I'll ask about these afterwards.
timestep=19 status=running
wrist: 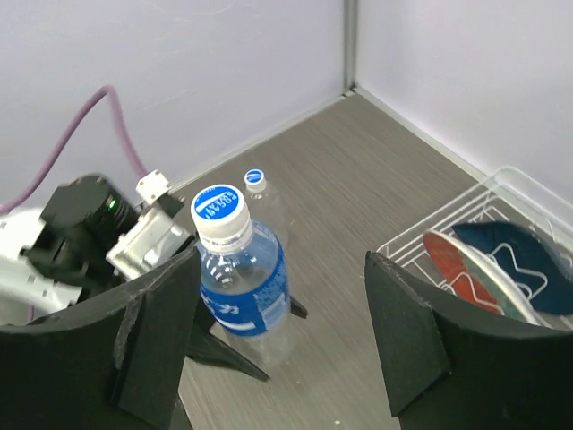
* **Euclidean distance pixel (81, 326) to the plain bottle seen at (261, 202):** 500 millimeters
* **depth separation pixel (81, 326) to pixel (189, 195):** 739 millimeters
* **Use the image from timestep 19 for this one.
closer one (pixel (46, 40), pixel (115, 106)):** Pixel (46, 40)
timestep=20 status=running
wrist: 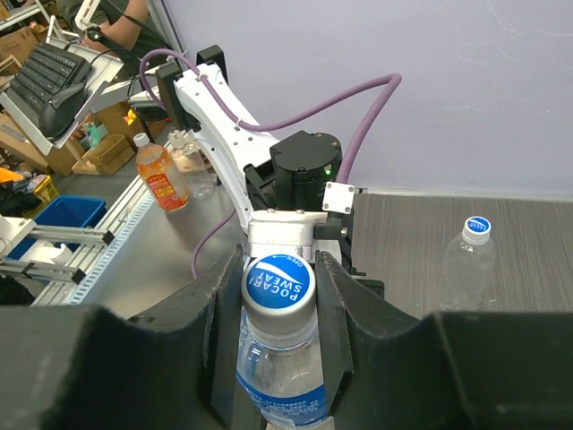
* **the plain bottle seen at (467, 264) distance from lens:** 463 millimeters
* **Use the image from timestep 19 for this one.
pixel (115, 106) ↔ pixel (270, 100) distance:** 364 millimeters
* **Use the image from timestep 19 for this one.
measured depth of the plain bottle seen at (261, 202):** 563 millimeters
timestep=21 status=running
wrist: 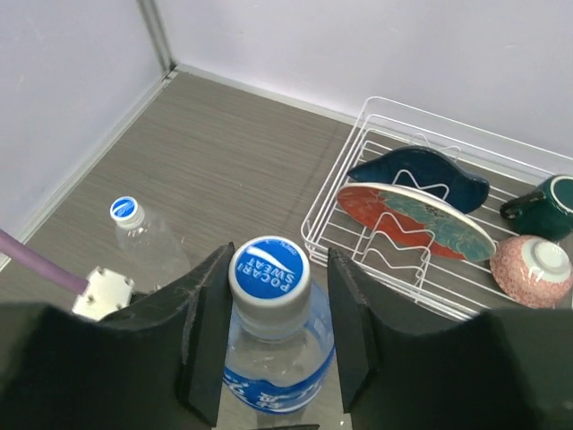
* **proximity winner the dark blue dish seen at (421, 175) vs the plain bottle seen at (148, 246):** The plain bottle
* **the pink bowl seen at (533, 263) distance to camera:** 494 millimeters
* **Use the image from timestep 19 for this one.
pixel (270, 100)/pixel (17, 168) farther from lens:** Pixel (270, 100)
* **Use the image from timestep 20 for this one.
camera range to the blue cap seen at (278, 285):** 131 millimeters
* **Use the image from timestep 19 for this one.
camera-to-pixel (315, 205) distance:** 739 millimeters
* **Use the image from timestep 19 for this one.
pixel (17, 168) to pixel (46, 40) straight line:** 256 millimeters
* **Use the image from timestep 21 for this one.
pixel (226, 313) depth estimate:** 125 millimeters
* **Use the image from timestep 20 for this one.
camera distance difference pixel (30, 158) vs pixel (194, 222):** 1765 millimeters
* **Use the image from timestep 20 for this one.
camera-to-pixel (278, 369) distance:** 159 millimeters
